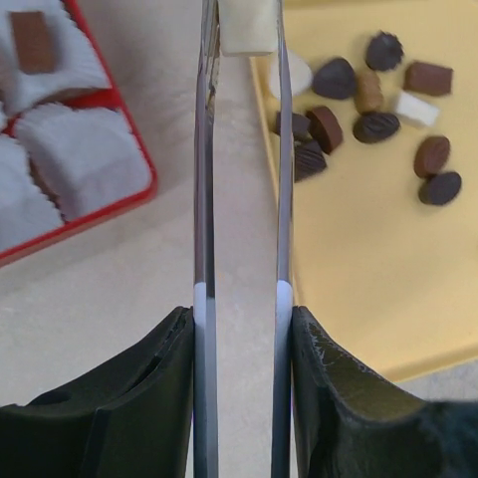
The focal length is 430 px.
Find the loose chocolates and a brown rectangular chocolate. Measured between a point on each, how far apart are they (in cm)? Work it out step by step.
Loose chocolates: at (377, 111), depth ≈ 33.4 cm
Brown rectangular chocolate: at (32, 42), depth ≈ 27.0 cm
Gap across the image ≈ 23.8 cm
Depth gap = 33.4 - 27.0 = 6.4 cm
Distance = sqrt(gap across the image^2 + depth gap^2) = sqrt(23.8^2 + 6.4^2) = 24.6 cm
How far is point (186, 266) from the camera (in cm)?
31.5
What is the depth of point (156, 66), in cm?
30.4
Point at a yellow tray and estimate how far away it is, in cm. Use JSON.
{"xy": [396, 289], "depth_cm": 35.2}
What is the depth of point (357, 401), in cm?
7.0
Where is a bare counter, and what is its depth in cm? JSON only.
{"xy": [168, 250], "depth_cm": 31.2}
